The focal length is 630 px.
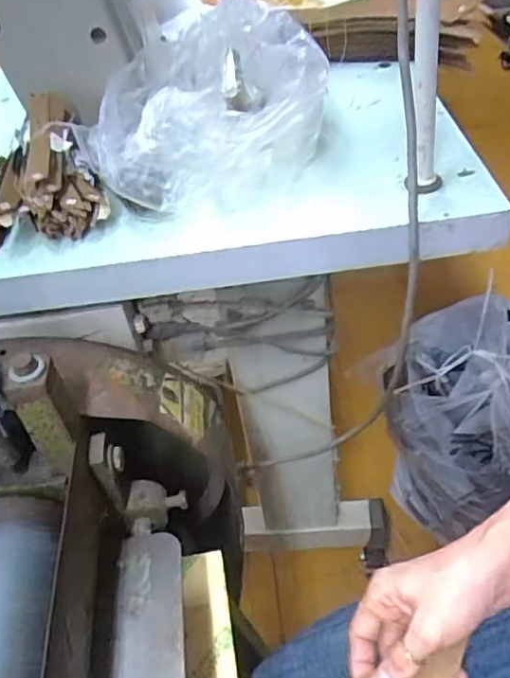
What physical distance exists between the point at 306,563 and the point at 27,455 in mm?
689

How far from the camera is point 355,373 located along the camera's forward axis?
1.176m

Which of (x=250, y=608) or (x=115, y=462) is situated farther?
(x=250, y=608)

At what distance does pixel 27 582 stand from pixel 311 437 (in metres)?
0.481

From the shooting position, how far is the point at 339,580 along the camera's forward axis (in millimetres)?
1043

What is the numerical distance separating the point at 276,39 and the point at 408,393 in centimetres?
65.1

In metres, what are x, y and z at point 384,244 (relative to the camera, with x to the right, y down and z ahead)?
(0.100, -0.073, 0.489)

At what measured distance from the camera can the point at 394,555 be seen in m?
1.058

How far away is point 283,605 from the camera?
41.25 inches

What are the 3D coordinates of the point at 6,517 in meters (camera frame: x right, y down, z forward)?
(-0.173, 0.124, 0.435)

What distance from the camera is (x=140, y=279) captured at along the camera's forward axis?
0.497 m

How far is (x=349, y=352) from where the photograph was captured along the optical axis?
1583 mm

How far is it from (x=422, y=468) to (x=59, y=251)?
27.19 inches

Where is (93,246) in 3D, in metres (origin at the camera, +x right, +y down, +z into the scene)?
(-0.135, -0.077, 0.521)

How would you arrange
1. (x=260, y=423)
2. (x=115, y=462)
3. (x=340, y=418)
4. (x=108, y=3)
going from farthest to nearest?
(x=340, y=418), (x=260, y=423), (x=108, y=3), (x=115, y=462)

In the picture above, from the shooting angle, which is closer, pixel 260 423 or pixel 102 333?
pixel 102 333

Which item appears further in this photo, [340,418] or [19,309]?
[340,418]

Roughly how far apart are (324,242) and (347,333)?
3.548 ft

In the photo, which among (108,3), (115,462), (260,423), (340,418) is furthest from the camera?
(340,418)

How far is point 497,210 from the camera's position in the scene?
18.81 inches

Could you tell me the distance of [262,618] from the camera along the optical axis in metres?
1.049

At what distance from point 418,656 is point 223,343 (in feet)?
1.120

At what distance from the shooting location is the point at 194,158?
466mm
